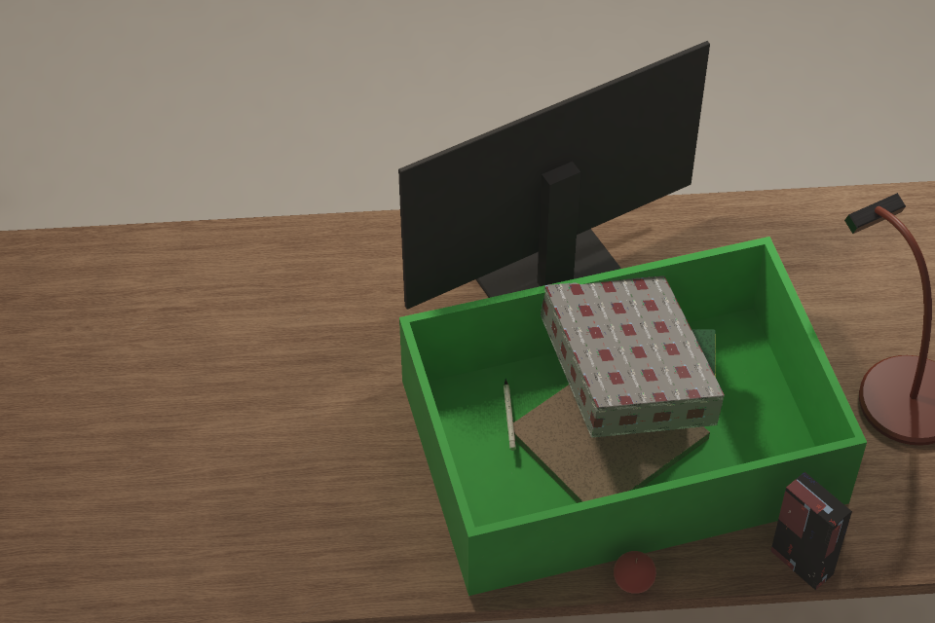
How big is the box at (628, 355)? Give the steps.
Actual size ~ 20.9 cm
Edge pixels: (567, 381), (691, 330)
Size in pixels = sqrt((691 - 567)**2 + (381 - 330)**2) = 134 px
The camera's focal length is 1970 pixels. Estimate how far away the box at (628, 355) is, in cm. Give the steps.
Depth = focal length * actual size / size in pixels = 1970 * 20.9 / 134 = 307.3 cm
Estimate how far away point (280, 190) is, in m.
4.200
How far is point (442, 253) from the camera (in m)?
3.045
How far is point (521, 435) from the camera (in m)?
3.041
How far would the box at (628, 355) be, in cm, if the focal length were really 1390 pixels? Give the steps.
Depth = focal length * actual size / size in pixels = 1390 * 20.9 / 134 = 216.8 cm
